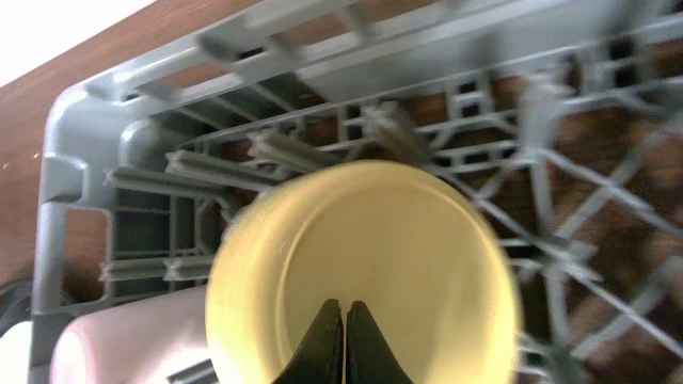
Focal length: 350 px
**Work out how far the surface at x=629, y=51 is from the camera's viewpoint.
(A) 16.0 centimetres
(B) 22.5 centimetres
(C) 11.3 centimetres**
A

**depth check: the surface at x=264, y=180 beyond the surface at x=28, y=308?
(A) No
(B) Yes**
A

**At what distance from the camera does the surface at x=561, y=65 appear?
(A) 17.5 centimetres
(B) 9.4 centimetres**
A

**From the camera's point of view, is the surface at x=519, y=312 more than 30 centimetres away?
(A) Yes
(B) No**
B

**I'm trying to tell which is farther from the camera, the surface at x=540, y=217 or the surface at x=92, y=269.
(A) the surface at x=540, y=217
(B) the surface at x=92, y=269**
B

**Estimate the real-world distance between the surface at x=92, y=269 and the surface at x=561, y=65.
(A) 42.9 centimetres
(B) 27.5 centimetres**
A

